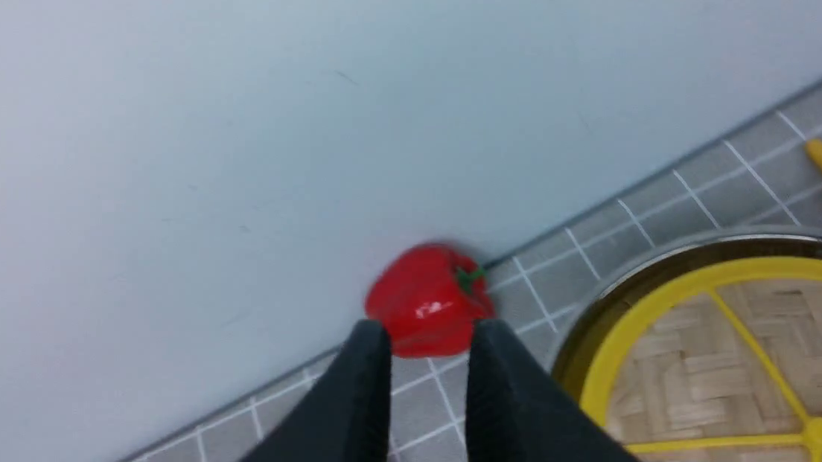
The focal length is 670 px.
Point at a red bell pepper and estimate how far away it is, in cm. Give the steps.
Pixel: (427, 300)
Opposite edges: (400, 256), (464, 350)
Size in pixels = √((464 - 400)² + (350 - 256)²) = 114 px
Physical size ≈ 7.9 cm
Depth = focal length · physical size / size in pixels = 670 · 7.9 / 114 = 46.4 cm
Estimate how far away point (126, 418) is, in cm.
48.6
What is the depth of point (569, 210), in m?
0.513
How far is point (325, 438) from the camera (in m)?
0.078
